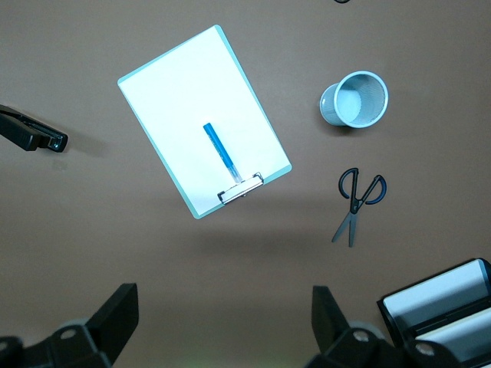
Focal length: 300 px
Query: Give your best guess for how wide the clipboard located at 195,86 is. Measure in centimeters. Reply in plain English.
Result: About 22.2 cm, judging by the image.
Query: What's the distance from my viewpoint to the clipboard located at 195,86, in centimeters? Reply in plain English.
Result: The clipboard located at 195,86 sits about 56.4 cm away.
Query: distance the cup located at 354,103 and the blue marker located at 207,126
Measure in centimeters. Reply in plain English.
Result: Looks like 28.4 cm.
Query: What depth does the camera see the cup located at 354,103 at, in centimeters? Reply in plain English.
Result: It's about 56.8 cm away.
Query: What is the distance between the camera and the blue marker located at 207,126, in centimeters? Reply in plain English.
Result: The camera is 56.4 cm from the blue marker located at 207,126.
